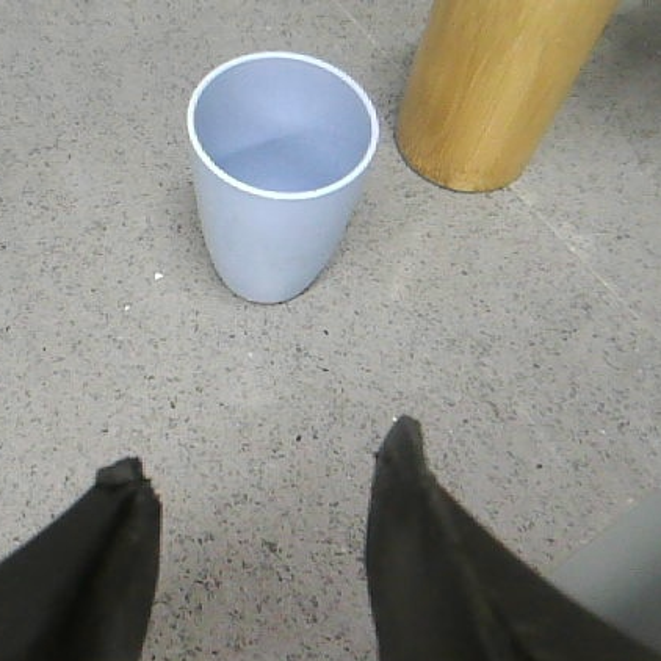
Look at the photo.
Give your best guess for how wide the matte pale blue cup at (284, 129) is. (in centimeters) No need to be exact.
7

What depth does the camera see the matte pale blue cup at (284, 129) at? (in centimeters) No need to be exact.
36

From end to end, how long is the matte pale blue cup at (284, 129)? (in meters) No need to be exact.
0.12

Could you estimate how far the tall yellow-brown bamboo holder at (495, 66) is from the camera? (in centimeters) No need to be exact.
37

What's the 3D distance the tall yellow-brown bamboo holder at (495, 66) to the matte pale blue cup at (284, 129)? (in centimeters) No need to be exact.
11

